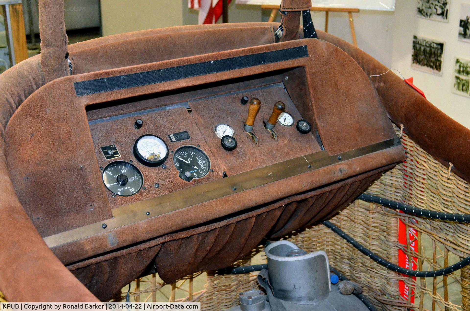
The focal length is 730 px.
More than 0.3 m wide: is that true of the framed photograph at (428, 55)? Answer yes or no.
no
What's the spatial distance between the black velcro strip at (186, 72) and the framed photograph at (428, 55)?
about 2.09 m
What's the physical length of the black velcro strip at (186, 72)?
about 0.60 m
